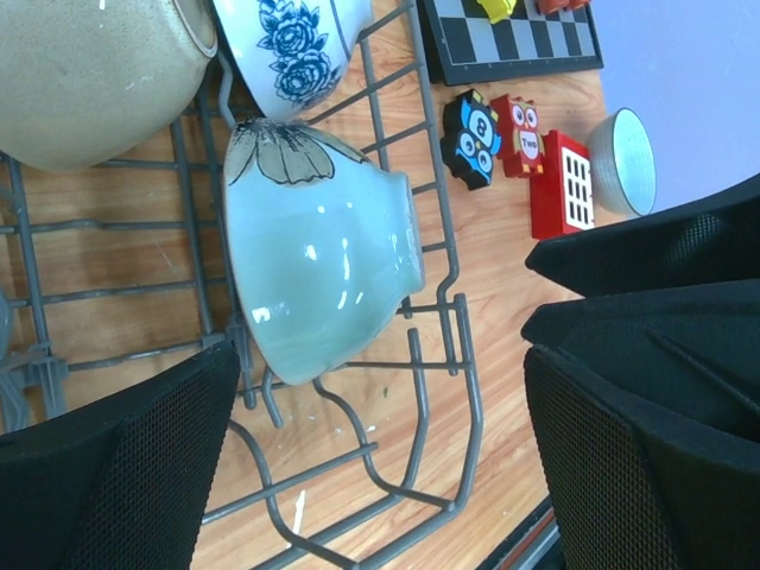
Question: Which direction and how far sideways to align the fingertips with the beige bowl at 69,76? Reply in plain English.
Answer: 0.090 metres left or so.

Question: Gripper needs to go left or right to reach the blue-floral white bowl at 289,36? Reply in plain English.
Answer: I'd say left.

